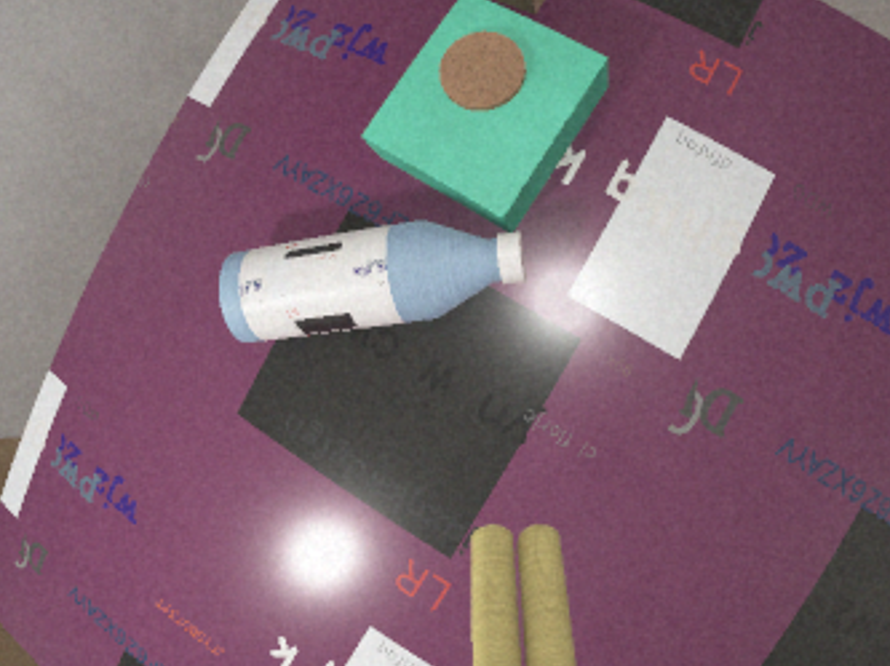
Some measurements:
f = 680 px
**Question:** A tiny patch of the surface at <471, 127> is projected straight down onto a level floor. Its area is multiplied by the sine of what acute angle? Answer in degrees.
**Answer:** 90

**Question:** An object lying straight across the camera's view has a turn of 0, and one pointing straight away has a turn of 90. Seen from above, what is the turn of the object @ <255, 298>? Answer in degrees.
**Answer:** 6

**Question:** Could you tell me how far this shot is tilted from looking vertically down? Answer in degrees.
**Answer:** 14

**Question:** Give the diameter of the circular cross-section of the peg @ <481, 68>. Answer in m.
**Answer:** 0.05

